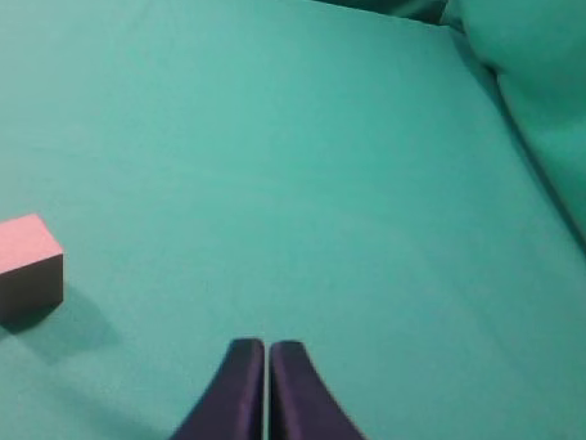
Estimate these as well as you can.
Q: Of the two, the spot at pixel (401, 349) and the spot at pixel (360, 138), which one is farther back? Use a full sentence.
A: Between the spot at pixel (401, 349) and the spot at pixel (360, 138), the object deeper in the scene is the spot at pixel (360, 138).
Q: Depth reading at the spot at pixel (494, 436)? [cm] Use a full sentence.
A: Measured from the camera, the spot at pixel (494, 436) is 27.6 cm away.
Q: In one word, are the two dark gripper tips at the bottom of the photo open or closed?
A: Closed
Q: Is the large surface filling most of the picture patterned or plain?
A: Plain, without a pattern
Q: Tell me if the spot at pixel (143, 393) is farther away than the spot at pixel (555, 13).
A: No.
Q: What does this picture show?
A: A reddish block sits at the left edge of a plain green surface, with dark gripper tips at the bottom and green material along the right side.
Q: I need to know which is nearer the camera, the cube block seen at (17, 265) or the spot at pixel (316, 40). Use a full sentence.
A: Out of the cube block seen at (17, 265) and the spot at pixel (316, 40), closest to the camera is the cube block seen at (17, 265).
